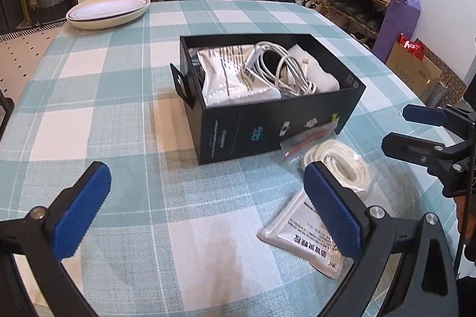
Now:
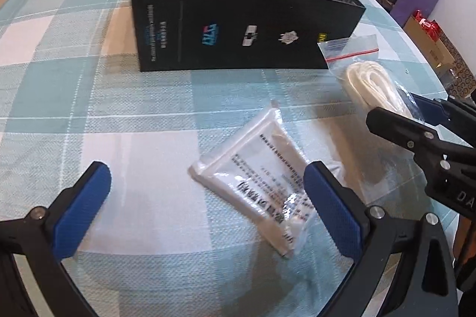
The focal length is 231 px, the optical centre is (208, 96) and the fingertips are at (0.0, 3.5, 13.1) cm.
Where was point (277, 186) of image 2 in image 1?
[318, 233]
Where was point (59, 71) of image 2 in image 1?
[122, 168]
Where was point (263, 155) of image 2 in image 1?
[307, 215]
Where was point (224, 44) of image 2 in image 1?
[265, 137]
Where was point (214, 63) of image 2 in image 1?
[256, 151]
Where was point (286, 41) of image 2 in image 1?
[309, 126]
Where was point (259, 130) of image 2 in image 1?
[302, 199]
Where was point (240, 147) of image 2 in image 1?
[291, 213]
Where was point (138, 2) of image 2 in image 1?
[206, 119]
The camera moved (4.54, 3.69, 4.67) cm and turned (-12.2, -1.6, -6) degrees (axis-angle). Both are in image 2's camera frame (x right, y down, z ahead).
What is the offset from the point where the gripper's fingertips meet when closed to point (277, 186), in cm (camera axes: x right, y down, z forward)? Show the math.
Same point in image 1: (318, 233)
Lens distortion: too large to triangulate
Estimated depth ≈ 12.5 cm
Right of the camera ≈ 4.1 cm
Down from the camera ≈ 5.3 cm
Offset = (right, down, depth) - fingertips = (4.1, 5.3, 12.5) - (0.0, 3.5, 13.1) = (4.1, 1.8, -0.6) cm
Is that point where the fingertips would close? maybe
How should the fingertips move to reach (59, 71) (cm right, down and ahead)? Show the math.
Same point in image 1: (122, 168)
Lens distortion: too large to triangulate
Estimated depth ≈ 16.4 cm
Right of the camera ≈ -12.4 cm
Down from the camera ≈ -2.1 cm
Offset = (right, down, depth) - fingertips = (-12.4, -2.1, 16.4) - (0.0, 3.5, 13.1) = (-12.4, -5.6, 3.3) cm
Is that point where the fingertips would close? no
